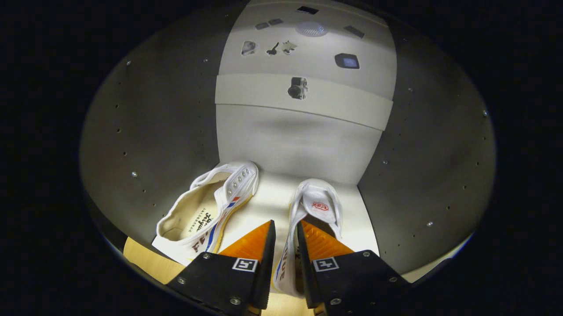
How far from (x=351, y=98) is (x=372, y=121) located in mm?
61

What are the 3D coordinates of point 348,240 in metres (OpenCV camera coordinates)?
(0.096, 0.133, 0.173)

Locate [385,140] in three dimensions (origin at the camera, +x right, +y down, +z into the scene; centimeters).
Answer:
(17.9, -4.8, 21.0)

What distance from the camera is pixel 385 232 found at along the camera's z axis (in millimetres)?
149

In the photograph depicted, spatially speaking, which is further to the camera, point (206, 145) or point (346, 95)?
point (206, 145)

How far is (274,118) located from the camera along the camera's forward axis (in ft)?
0.802

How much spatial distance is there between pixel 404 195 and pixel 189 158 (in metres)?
0.334

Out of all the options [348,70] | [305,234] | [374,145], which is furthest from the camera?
[374,145]

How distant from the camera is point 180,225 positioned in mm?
136

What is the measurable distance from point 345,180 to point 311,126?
0.155 m

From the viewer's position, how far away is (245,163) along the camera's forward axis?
25.9 cm

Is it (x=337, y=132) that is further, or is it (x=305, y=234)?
(x=337, y=132)

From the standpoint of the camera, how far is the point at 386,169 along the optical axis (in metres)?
0.196

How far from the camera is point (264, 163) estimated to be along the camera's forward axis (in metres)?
0.303

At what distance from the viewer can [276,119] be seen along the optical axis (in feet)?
0.802

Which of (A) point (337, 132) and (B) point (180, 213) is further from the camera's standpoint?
(A) point (337, 132)

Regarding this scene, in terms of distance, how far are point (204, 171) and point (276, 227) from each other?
19.0 cm

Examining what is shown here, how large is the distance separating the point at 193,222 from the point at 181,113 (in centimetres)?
18.3

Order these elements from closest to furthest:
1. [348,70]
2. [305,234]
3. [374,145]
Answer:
[305,234] → [348,70] → [374,145]

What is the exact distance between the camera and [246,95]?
0.737 ft

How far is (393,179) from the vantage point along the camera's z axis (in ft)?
0.563

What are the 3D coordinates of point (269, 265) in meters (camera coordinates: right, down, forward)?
(-0.011, 0.079, 0.073)

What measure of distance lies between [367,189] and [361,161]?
0.067 metres
